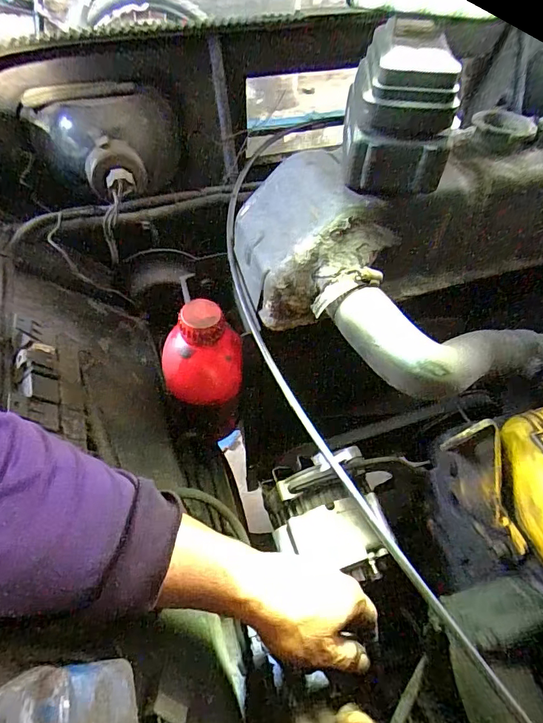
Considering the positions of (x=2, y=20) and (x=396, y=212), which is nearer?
(x=396, y=212)

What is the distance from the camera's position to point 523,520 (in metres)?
0.38

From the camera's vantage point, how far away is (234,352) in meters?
0.46

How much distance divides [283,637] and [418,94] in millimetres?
399

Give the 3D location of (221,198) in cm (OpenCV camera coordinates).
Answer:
(-6.0, -19.7, 51.7)

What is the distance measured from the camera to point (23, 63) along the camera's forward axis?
0.44 m

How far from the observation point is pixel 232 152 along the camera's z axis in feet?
1.95

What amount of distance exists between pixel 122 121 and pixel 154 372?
313 mm

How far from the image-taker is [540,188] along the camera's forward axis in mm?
416

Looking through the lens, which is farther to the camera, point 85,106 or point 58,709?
point 85,106

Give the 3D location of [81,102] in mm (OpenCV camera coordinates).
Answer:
(-210, -286, 474)

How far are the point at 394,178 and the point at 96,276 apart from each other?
35.2cm

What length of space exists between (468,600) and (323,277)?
0.32m

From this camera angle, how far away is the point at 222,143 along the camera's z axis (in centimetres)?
55.9

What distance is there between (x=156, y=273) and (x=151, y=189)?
0.09 metres

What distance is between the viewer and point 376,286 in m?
0.36

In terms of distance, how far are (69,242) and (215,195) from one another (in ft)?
0.58

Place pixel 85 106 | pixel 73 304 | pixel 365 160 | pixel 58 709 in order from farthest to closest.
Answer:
pixel 73 304, pixel 85 106, pixel 365 160, pixel 58 709

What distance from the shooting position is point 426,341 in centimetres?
35.5

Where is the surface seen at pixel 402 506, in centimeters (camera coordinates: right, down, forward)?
(16.2, 18.0, 53.1)

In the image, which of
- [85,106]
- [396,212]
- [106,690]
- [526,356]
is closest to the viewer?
[106,690]

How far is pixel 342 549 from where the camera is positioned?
1.473 ft

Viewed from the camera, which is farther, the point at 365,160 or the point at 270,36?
the point at 270,36
